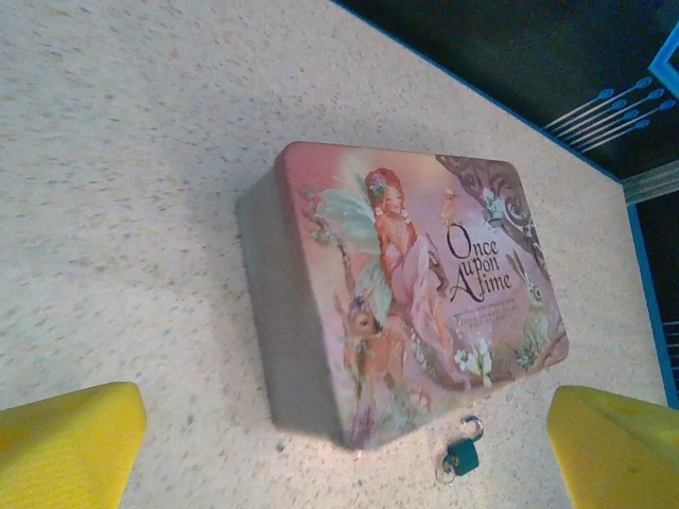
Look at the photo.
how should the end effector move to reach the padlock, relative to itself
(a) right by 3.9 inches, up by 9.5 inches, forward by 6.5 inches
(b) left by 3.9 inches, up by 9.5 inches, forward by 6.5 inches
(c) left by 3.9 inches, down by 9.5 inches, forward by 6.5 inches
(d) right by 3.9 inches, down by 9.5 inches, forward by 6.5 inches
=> (d) right by 3.9 inches, down by 9.5 inches, forward by 6.5 inches
